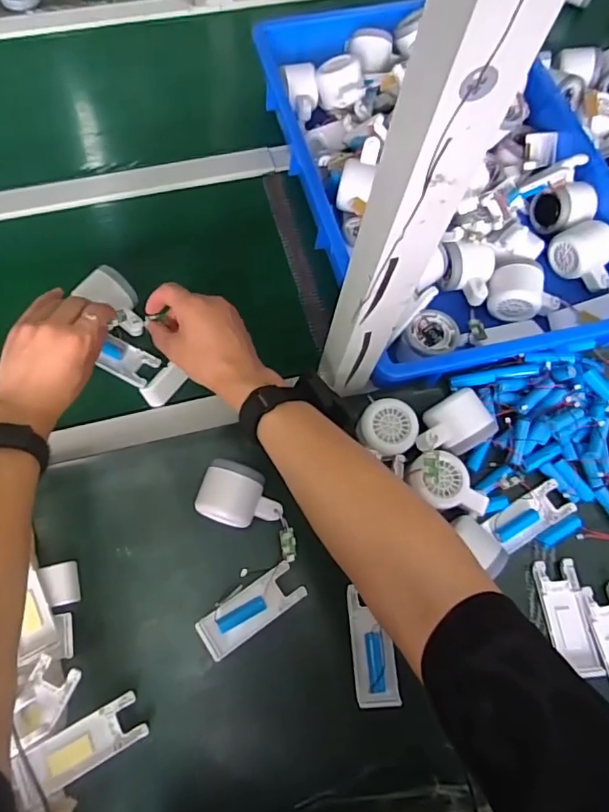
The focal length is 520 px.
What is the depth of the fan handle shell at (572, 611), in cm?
50.2
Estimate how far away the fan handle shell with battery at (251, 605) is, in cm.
49.6
